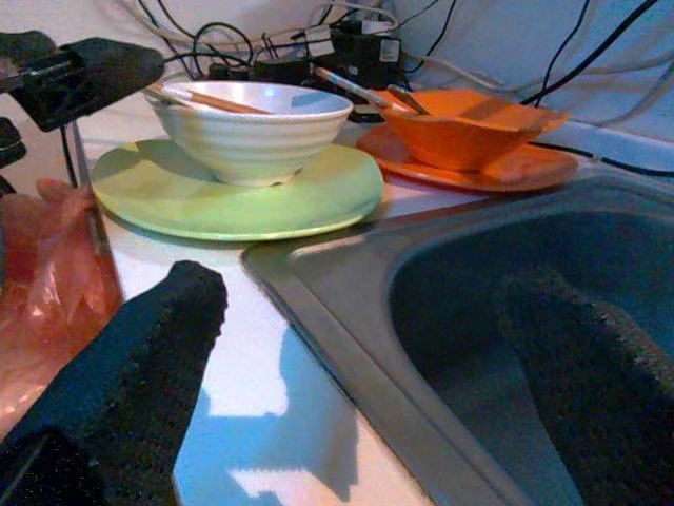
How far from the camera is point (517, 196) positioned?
378mm

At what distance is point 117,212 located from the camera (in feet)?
0.896

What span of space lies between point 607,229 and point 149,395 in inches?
16.59

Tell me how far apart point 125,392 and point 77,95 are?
23.4 cm

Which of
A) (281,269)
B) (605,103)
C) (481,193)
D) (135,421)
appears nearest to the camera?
(135,421)

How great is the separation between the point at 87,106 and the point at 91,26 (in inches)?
22.05

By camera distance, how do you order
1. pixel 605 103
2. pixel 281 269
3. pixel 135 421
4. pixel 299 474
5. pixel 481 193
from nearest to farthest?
pixel 135 421, pixel 299 474, pixel 281 269, pixel 481 193, pixel 605 103

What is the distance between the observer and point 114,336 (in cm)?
6.8

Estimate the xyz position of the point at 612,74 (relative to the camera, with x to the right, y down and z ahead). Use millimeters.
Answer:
(311, -197, 472)

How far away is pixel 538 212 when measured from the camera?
362 mm

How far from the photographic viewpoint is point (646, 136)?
0.465 meters

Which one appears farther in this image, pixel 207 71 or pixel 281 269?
pixel 207 71

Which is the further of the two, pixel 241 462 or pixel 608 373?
pixel 241 462

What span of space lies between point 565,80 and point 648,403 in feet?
1.581

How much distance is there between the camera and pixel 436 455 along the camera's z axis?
0.480 ft

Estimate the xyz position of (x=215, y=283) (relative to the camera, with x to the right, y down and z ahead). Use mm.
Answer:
(-27, 8, 96)

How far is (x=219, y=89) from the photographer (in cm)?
39.4

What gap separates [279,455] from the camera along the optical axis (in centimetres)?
14.4

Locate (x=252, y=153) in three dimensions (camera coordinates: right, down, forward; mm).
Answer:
(-59, -68, 300)

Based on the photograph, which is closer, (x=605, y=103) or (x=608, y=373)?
(x=608, y=373)

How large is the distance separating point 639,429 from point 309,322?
0.509 feet

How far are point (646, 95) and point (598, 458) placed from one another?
52.1 centimetres

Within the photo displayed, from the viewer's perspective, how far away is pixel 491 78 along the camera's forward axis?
0.604 metres
